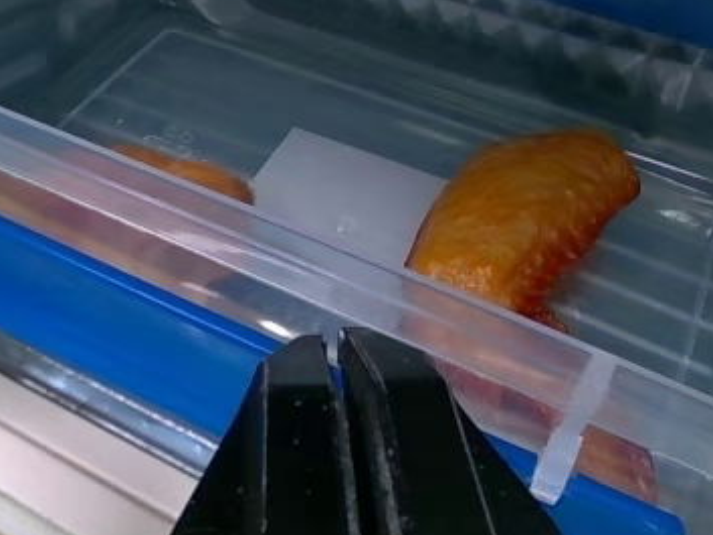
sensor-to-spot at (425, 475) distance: 6.6 cm.
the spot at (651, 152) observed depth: 30.7 cm.
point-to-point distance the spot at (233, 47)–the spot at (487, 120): 11.1 cm.
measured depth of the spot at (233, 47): 33.7 cm.
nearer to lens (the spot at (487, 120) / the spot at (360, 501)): The spot at (360, 501).
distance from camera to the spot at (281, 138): 29.8 cm.
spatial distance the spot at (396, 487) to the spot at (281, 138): 24.5 cm.
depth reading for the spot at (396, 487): 6.5 cm.
